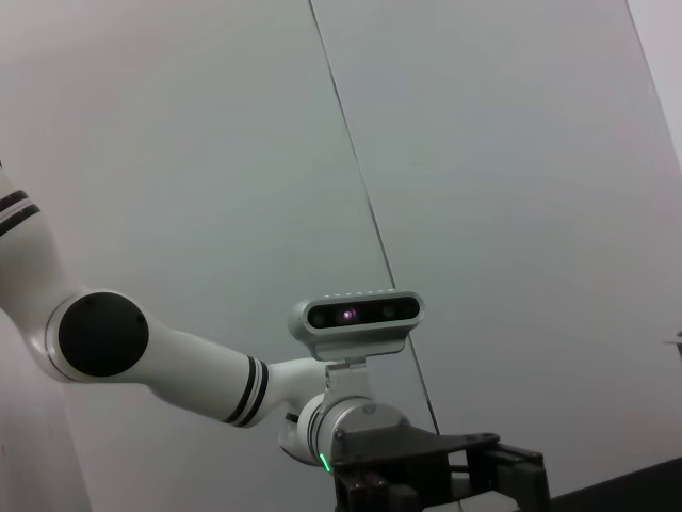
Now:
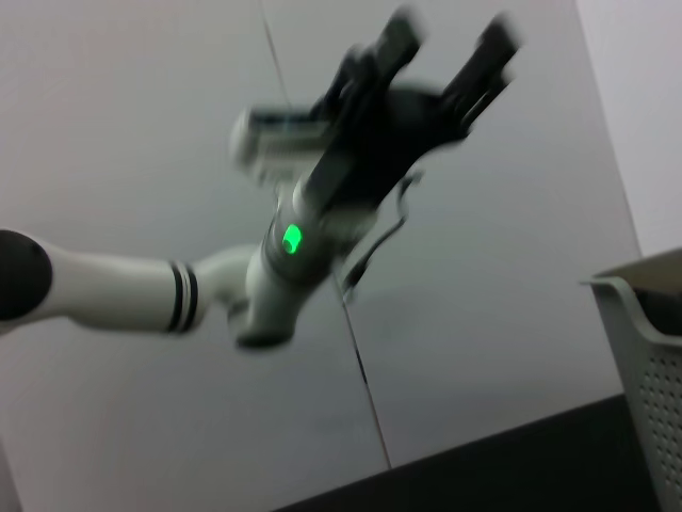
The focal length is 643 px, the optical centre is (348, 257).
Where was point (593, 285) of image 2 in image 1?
[677, 344]
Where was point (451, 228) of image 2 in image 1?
[523, 276]
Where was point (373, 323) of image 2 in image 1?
[446, 373]
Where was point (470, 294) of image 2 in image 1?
[545, 344]
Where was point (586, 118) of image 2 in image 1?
[661, 162]
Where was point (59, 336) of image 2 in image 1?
[142, 386]
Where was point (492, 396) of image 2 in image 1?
[572, 449]
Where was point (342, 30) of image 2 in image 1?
[410, 85]
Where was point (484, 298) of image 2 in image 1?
[560, 347]
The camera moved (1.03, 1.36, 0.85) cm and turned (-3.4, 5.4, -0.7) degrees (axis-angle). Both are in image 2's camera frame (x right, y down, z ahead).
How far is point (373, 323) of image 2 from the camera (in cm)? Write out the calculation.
Same point in image 1: (446, 373)
Lens distortion: small
Without the rotation = (446, 373) rotated by (3.4, -5.4, 0.7) degrees = (383, 334)
Disparity in y = 334 − 323 = 11 px
Pixels from centre = 334 − 257 = 77 px
Depth = (focal length × move down − pixels from centre × move ahead) ÷ disparity = (643 × 1.36 − 77 × 0.85) ÷ 11 = (874.48 − 65.45) ÷ 11 = 809.03 ÷ 11 = 73.5 cm
